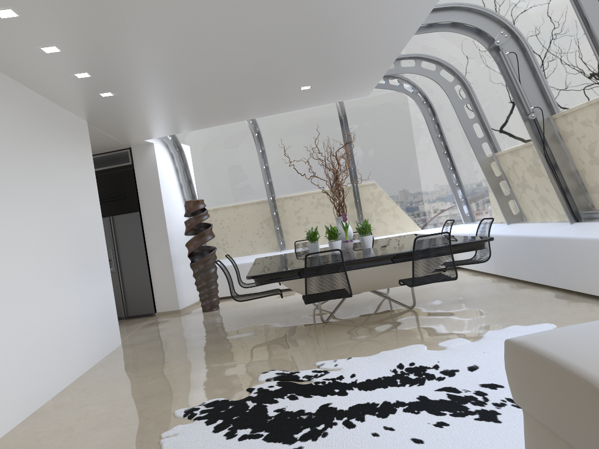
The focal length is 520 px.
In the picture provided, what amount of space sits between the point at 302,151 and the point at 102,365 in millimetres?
5165

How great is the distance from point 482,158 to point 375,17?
3.35 metres

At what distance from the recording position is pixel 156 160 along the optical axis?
28.7 ft

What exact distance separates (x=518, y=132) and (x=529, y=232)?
128cm

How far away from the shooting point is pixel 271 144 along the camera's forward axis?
9344mm

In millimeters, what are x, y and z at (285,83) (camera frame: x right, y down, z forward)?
(-168, -1720, 6343)

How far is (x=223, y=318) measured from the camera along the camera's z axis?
24.4ft

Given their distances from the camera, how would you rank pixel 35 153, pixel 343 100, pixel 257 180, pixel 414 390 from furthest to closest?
pixel 257 180 → pixel 343 100 → pixel 35 153 → pixel 414 390

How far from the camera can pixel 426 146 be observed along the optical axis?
898 centimetres

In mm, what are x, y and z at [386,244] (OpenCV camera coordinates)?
(1104, 249, 6595)

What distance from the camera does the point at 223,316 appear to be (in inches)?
301

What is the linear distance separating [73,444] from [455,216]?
747 cm

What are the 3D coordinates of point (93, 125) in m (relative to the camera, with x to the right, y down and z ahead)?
(-2.78, -1.33, 7.02)

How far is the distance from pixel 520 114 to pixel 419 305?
2447 mm

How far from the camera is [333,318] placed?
6.22 m

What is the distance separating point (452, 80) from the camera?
7.49m

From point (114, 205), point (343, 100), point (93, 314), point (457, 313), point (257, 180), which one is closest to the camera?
point (457, 313)

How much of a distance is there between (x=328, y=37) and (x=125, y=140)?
4.45m

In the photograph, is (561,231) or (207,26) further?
(561,231)

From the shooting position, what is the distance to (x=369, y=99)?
8.70 m

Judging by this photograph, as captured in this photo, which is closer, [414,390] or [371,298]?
[414,390]

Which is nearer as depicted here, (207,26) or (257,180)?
(207,26)

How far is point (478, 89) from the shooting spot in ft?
22.9
